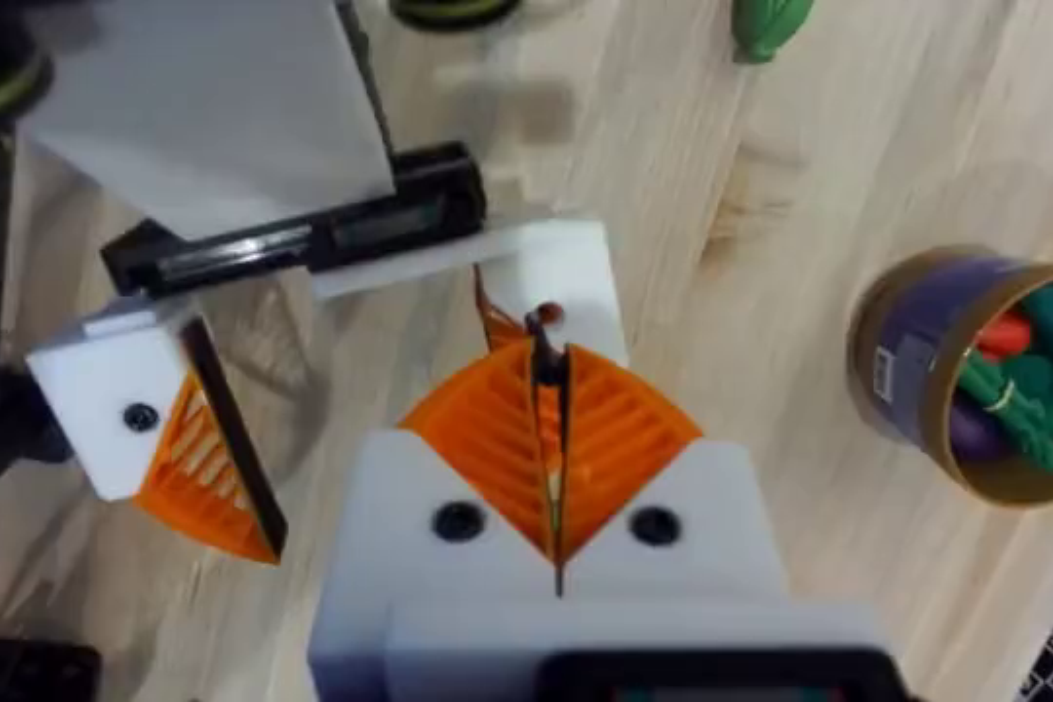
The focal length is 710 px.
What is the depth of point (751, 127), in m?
0.409
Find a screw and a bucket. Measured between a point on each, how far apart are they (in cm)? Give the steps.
Screw: at (654, 523), depth ≈ 14.5 cm
Bucket: at (940, 295), depth ≈ 40.2 cm
Gap across the image ≈ 21.3 cm
Depth gap = 40.2 - 14.5 = 25.7 cm
Straight-line distance = √(gap across the image² + depth gap²) = √(21.3² + 25.7²) = 33.4 cm
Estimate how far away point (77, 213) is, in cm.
35.8
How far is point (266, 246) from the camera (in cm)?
19.0
